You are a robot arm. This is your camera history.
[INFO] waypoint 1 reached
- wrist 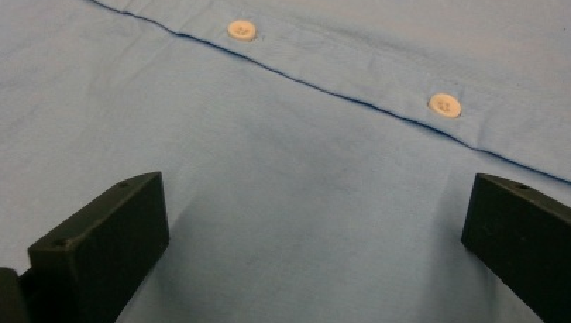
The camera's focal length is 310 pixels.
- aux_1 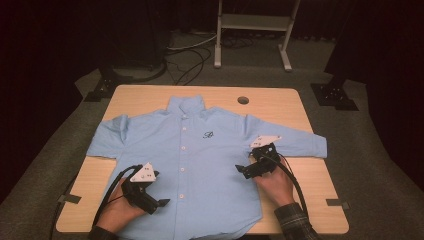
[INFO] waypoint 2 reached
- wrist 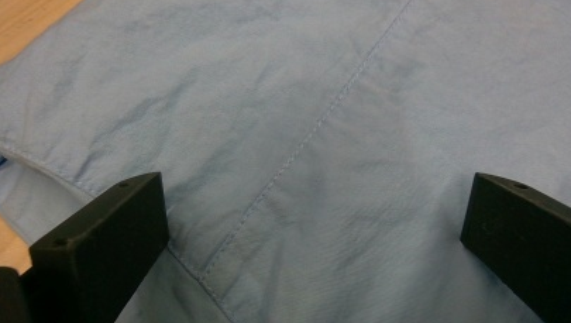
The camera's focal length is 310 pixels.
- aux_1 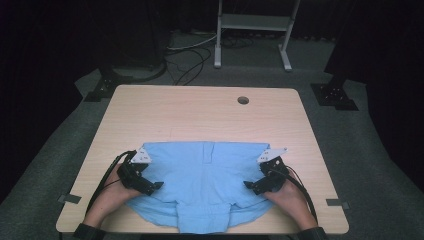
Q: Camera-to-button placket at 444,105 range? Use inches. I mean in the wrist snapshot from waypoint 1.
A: 5.8 inches
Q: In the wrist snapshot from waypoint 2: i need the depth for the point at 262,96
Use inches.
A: 4.9 inches
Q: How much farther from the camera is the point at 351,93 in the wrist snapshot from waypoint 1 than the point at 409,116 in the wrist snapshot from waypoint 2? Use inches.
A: 1.0 inches
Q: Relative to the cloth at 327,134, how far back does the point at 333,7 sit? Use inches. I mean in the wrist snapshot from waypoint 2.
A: 0.8 inches
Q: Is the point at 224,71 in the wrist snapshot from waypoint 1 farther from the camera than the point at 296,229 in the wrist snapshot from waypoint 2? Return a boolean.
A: true
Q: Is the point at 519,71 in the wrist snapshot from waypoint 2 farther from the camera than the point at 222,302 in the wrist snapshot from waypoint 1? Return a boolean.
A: true
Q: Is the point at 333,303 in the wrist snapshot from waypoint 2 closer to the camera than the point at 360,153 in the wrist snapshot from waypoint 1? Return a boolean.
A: true
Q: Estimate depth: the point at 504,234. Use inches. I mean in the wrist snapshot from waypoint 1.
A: 3.2 inches
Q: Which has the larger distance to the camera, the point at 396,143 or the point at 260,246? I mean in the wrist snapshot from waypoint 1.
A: the point at 396,143
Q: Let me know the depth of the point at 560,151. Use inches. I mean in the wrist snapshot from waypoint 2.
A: 4.6 inches
